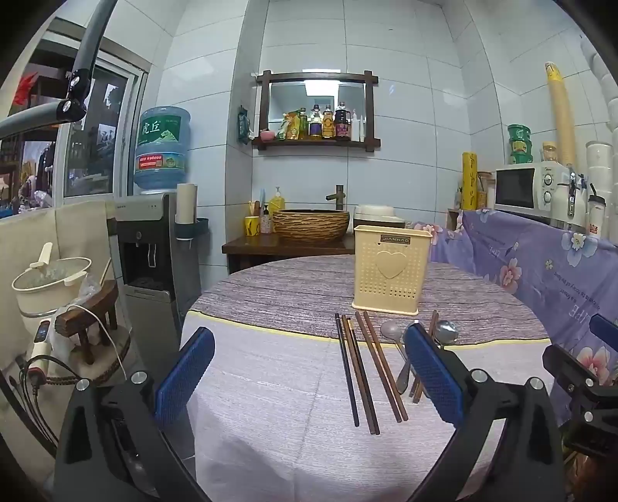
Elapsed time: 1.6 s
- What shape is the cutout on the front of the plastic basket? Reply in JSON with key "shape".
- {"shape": "heart"}
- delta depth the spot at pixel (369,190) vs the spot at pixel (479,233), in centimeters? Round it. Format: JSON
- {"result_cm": 38}
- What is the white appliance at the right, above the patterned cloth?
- It is a microwave oven.
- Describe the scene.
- A round table with a cloth cover stands in a white-tiled room, with chopsticks, spoons and a plastic basket on it. Behind it are a basin on a wooden counter, a mirror with a shelf of bottles, and a water dispenser. Robot grippers with blue pads reach in from the lower edges.
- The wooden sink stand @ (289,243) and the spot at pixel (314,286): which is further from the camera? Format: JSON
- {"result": "wooden sink stand @ (289,243)"}
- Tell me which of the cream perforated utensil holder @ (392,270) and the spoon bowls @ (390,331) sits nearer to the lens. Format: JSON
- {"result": "spoon bowls"}
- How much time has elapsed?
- 1.6 seconds
